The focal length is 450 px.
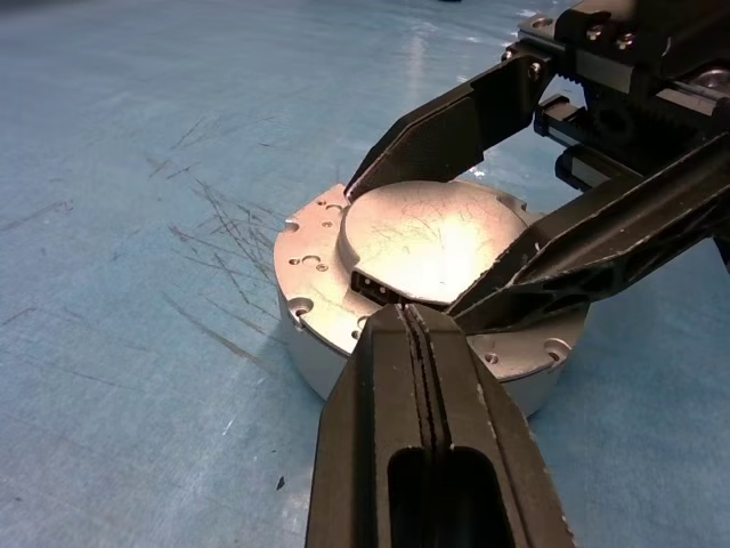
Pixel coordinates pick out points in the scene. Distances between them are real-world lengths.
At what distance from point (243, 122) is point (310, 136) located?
44mm

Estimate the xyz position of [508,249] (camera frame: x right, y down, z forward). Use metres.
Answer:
(0.032, -0.006, 0.100)

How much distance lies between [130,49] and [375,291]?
0.368m

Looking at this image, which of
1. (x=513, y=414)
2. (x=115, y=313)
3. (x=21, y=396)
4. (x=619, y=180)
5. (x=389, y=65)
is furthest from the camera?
(x=389, y=65)

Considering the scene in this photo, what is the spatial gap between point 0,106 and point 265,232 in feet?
0.691

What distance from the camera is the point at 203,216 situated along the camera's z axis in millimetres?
198

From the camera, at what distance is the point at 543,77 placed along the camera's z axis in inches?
5.45

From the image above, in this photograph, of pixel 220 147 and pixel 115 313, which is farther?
pixel 220 147

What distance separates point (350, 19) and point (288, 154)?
0.315 meters

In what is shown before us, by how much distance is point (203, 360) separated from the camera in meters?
0.141

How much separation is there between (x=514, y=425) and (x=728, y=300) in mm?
165

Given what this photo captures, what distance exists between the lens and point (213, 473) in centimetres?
11.5

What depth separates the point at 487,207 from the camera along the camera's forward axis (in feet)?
0.427

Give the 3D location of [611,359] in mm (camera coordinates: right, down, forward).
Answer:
(84, 28, 151)

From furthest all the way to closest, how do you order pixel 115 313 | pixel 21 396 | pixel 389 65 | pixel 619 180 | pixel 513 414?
pixel 389 65 > pixel 115 313 > pixel 21 396 > pixel 619 180 > pixel 513 414

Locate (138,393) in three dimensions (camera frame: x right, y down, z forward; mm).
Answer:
(-66, 34, 130)

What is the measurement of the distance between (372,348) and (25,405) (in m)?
0.110

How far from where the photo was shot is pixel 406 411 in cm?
6.5

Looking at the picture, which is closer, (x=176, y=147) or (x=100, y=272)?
(x=100, y=272)

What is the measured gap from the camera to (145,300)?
158 mm

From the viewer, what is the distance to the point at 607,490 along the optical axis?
0.118 metres

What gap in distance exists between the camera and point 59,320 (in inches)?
5.86

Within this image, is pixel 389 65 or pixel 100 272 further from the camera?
pixel 389 65
